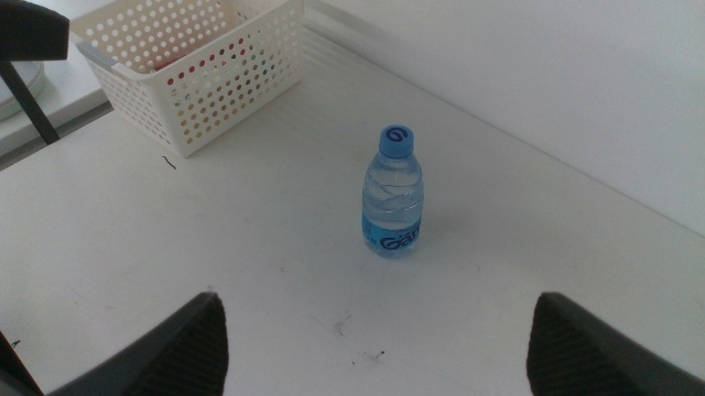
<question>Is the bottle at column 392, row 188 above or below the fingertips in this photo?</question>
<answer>above</answer>
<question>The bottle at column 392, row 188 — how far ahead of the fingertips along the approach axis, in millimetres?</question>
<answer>352 millimetres</answer>
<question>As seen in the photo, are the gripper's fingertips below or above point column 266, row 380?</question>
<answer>above</answer>
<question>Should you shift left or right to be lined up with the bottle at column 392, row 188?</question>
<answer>right</answer>
